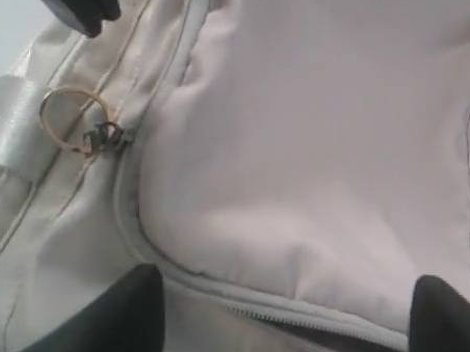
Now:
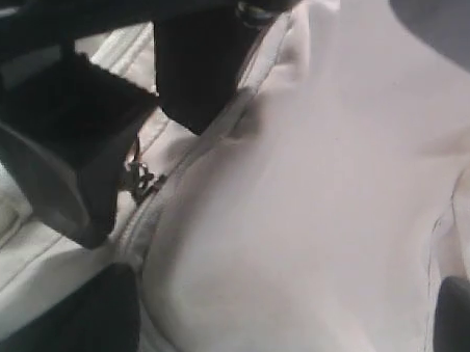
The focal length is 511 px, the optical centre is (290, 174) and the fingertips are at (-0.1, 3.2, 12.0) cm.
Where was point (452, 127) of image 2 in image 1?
[467, 9]
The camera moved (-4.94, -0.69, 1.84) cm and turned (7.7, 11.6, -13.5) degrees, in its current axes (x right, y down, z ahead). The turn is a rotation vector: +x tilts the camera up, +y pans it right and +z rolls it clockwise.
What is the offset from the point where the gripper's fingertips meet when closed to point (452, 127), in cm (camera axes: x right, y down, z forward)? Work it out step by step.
Same point in image 1: (467, 9)
Lens distortion: small
Without the rotation = (467, 9) rotated by (-7.7, -11.6, 13.5) degrees = (378, 118)
Parallax in x = 378 - 452 = -74 px
Pixels from centre = 378 - 290 = 88 px
Depth = (focal length * move right - pixels from centre * move ahead) / parallax = (511 * (-4.94) - 88 * 1.84) / (-74) = (-2524.34 - 161.92) / (-74) = -2686.26 / (-74) = 36.3 cm
Right of the camera = (x - centre x) * depth / focal length = (452 - 290) * 36.3 / 511 = 11.5 cm
Down from the camera = (y - centre y) * depth / focal length = (127 - 174) * 36.3 / 511 = -3.3 cm
From the fingertips = (right, down, depth) - fingertips = (11.5, -3.3, 36.3) - (-0.1, 3.2, 12.0) = (11.6, -6.5, 24.3) cm
Between the fingers? no
